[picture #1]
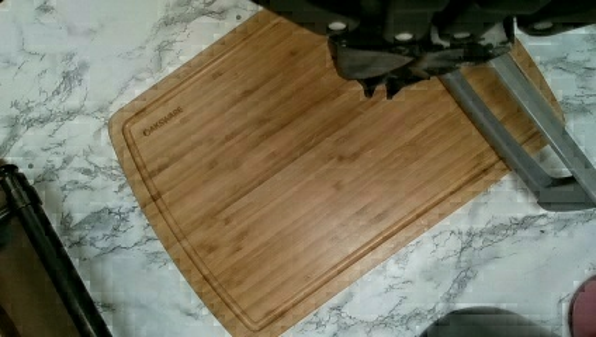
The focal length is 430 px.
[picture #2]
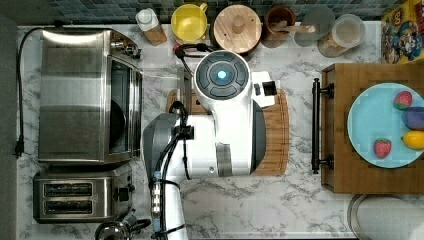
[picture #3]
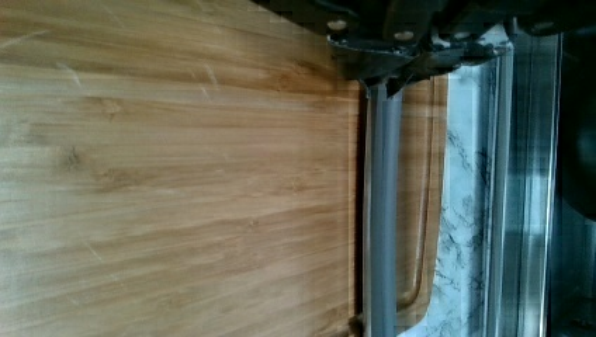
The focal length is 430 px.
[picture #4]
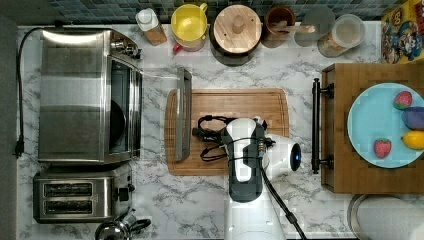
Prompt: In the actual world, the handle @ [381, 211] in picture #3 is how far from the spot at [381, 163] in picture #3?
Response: 2.3 cm

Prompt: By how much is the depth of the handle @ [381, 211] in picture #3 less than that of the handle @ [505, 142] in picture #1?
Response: 21.2 cm

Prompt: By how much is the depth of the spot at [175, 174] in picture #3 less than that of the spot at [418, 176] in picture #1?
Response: 29.3 cm

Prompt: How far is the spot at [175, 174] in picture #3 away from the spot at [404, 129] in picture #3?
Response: 14.1 cm

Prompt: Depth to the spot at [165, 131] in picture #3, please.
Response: 14.4 cm

